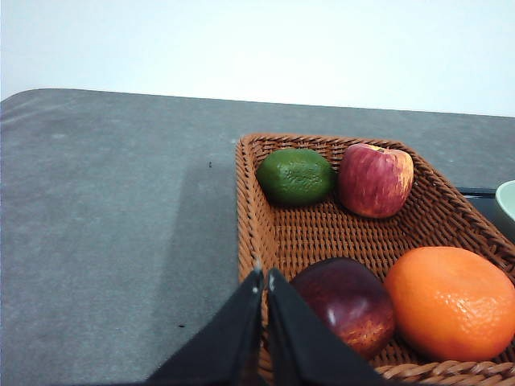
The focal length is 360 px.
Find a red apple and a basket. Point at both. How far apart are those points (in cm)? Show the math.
Red apple: pixel (376, 174), depth: about 33.6 cm
Basket: pixel (288, 239), depth: about 33.2 cm
Difference in the image plane: about 10.0 cm
Depth difference = 33.6 - 33.2 = 0.4 cm
Straight-line distance = sqrt(difference in the image plane^2 + depth difference^2) = sqrt(10.0^2 + 0.4^2) = 10.0 cm
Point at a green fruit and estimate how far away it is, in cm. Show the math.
Pixel: (294, 176)
Edges: (296, 149), (296, 205)
Size in pixels = 205 - 149 = 56 px
Real size: about 5.7 cm
Distance from the camera = focal length * real size / size in pixels = 360 * 5.7 / 56 = 36.6 cm
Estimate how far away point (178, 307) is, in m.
0.27
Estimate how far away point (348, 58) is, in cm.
70.2
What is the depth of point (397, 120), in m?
0.70
